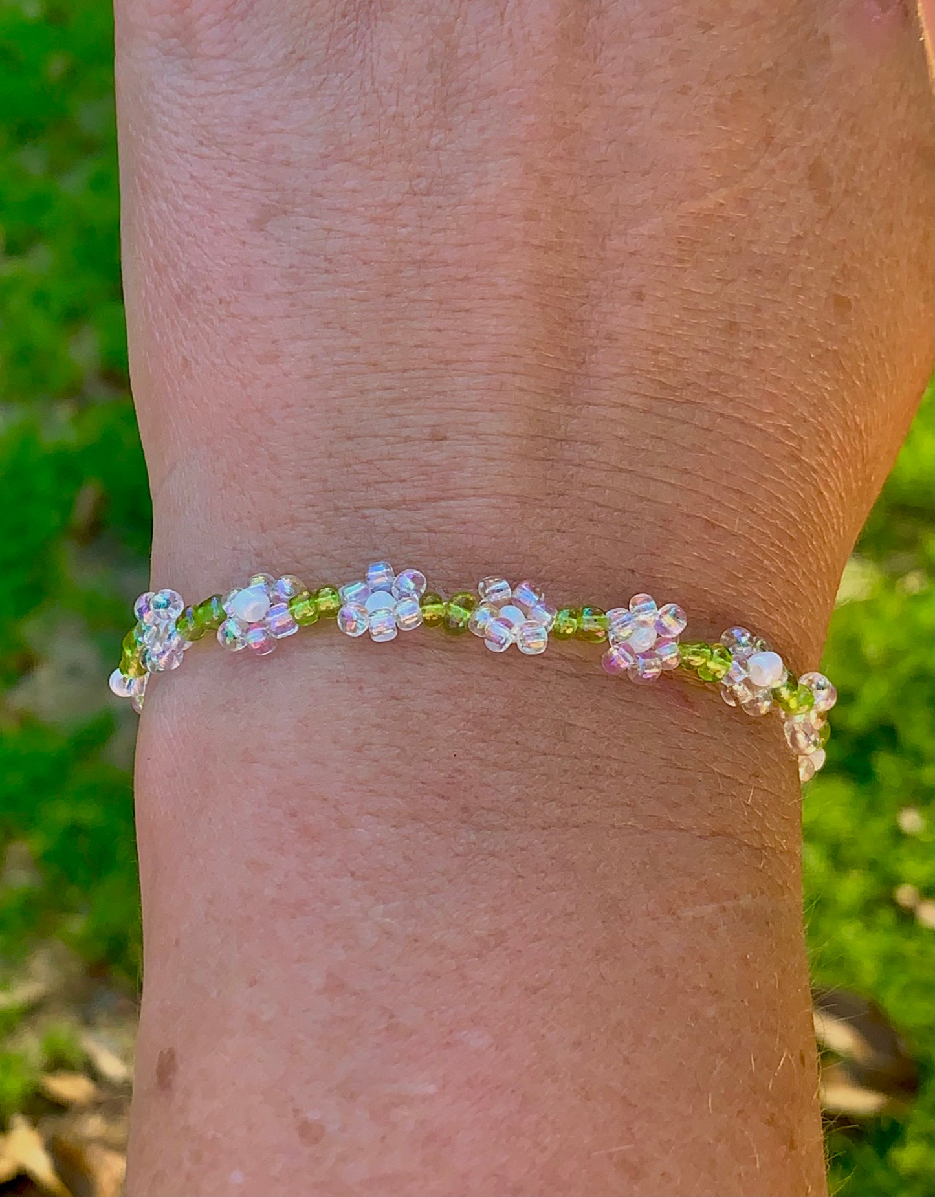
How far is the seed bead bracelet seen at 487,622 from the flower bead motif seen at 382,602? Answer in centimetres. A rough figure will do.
About 1 cm.
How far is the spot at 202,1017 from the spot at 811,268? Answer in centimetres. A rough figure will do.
About 9 cm.
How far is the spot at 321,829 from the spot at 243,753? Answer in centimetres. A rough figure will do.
About 1 cm.
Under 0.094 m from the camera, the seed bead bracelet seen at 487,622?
no
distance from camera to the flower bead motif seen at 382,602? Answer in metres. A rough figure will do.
The flower bead motif seen at 382,602 sits about 0.14 m away.
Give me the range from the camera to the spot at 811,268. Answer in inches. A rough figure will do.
Approximately 6 in.
